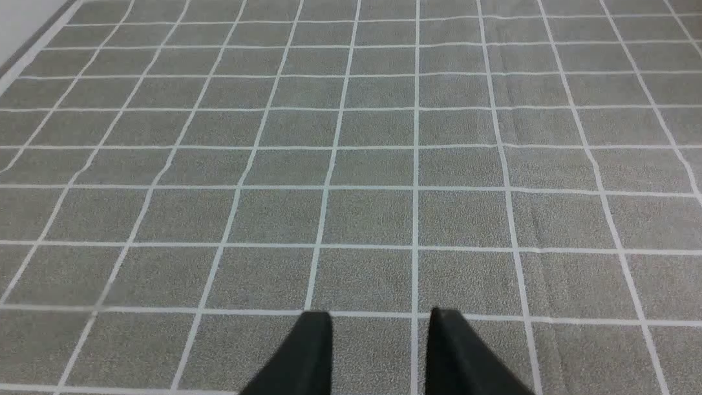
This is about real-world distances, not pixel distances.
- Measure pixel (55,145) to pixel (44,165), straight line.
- Approximately 1.9 centimeters
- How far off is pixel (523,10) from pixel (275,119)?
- Approximately 22.5 centimeters
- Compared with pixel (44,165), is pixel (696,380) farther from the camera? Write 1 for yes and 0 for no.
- 0
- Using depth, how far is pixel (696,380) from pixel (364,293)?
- Approximately 13.6 centimeters
